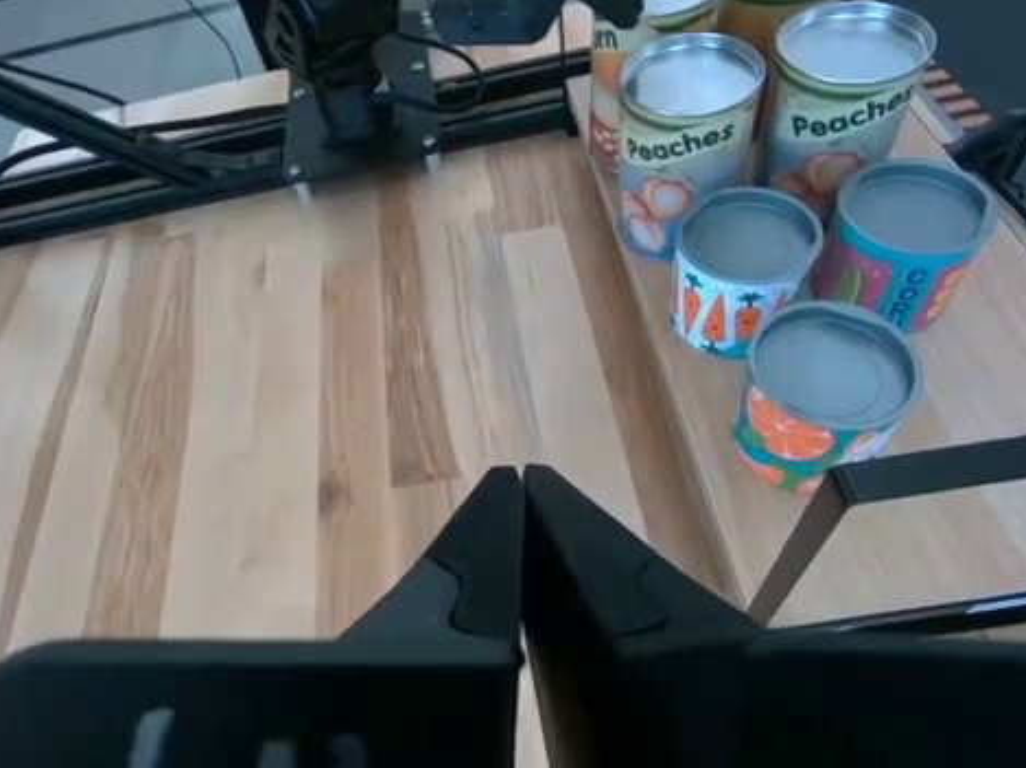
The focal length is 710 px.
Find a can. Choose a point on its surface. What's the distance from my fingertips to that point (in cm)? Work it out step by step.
Where the fingertips would meet: pixel (516, 500), depth ~ 10.9 cm
Can: pixel (834, 388), depth ~ 28.5 cm
Forward = object depth - fingertip depth = 28.5 - 10.9 = 17.6 cm
Right of the fingertips ~ 14.5 cm
Down from the fingertips ~ -1.5 cm
Distance = sqrt(forward**2 + right**2 + down**2) = sqrt(17.6**2 + 14.5**2 + (-1.5)**2) = 22.9 cm
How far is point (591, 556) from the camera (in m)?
0.07
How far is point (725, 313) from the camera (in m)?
0.34
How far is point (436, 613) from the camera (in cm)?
6.2
